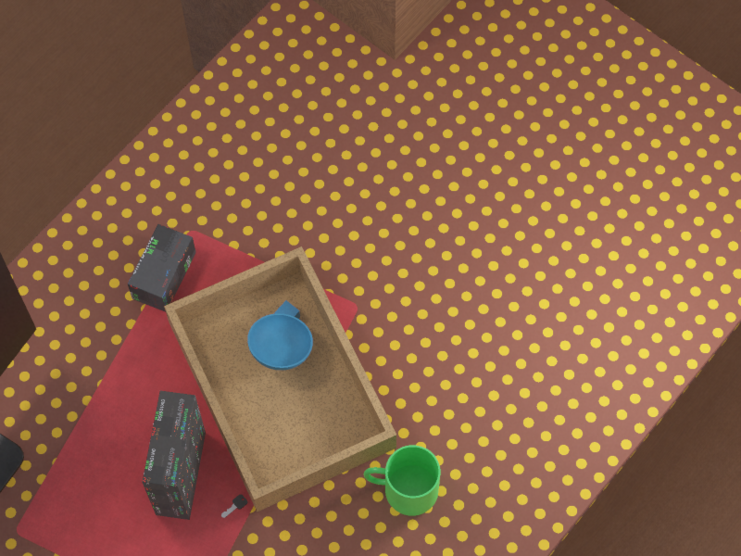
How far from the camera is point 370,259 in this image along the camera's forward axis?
3.292 metres

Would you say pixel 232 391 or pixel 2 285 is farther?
pixel 232 391

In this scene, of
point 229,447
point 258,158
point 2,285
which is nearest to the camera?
point 2,285

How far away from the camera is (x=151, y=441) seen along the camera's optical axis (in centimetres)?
295.4

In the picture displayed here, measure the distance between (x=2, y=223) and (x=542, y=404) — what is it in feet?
4.872

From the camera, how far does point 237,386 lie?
10.481 feet

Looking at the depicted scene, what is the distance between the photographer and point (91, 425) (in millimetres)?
3172

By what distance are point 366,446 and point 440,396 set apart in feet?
0.615

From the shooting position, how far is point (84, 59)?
426.7 centimetres

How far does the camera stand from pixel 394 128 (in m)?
3.392

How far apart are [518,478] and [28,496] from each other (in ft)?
2.722

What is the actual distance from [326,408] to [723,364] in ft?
3.775

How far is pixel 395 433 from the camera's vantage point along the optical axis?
3.085 metres

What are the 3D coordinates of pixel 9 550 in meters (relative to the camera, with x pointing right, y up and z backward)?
(-0.603, -0.456, -3.089)

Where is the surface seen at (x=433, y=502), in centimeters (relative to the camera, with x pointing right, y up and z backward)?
(10.5, -37.6, -309.6)

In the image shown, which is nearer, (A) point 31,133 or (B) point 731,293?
(B) point 731,293

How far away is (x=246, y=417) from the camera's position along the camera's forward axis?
10.410 feet
